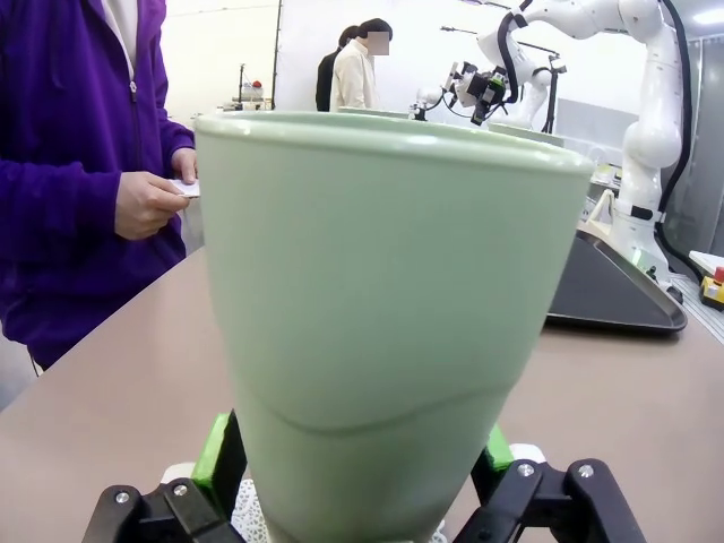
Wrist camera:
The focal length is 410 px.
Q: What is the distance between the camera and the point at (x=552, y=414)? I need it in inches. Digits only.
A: 9.1
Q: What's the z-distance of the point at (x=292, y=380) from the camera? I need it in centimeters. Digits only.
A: 7.4
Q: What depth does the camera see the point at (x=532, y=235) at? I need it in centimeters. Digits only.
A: 6.2
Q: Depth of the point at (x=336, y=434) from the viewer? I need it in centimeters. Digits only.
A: 7.9
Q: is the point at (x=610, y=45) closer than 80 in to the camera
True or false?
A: False
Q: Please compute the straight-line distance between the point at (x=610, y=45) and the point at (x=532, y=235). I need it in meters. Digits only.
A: 3.890
